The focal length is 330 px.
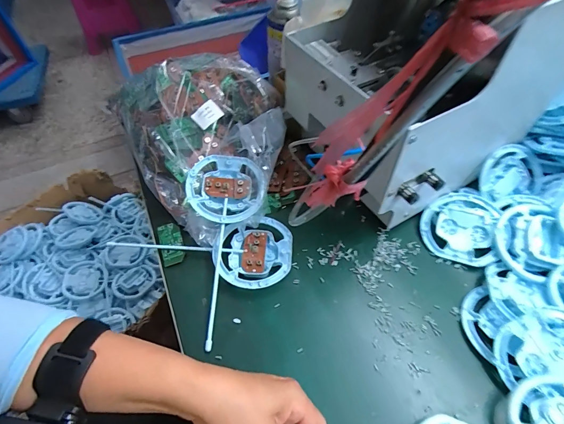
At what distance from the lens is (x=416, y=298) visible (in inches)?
16.27

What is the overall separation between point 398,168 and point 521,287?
23.4 centimetres

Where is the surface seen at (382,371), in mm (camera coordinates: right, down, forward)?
(110, 174, 361)

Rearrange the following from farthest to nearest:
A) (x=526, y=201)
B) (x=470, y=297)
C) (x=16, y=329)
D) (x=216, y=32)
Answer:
1. (x=216, y=32)
2. (x=526, y=201)
3. (x=470, y=297)
4. (x=16, y=329)

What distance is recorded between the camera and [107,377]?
256 millimetres

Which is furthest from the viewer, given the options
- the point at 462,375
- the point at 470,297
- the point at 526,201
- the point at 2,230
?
the point at 2,230

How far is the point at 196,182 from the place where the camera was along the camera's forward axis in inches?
18.17

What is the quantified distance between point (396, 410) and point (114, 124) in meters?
1.83

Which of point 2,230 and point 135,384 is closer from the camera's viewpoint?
point 135,384

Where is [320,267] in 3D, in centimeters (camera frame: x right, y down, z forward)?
(5.0, 7.4, 43.8)

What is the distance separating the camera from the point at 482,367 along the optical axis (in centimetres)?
36.5

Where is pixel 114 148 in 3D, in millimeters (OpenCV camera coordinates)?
(-810, -305, 1601)

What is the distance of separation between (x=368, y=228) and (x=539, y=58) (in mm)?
265

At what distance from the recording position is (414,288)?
42.1cm

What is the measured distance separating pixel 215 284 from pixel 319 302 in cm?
13.0

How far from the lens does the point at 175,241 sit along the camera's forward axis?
45.2 centimetres

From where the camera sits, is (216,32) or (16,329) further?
(216,32)

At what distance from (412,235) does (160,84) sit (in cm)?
42.2

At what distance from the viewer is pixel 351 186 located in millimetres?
228

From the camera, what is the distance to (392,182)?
14.16 inches

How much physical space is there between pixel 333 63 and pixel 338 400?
0.36 metres

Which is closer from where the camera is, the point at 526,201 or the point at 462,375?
the point at 462,375

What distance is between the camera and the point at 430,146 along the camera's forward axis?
346mm
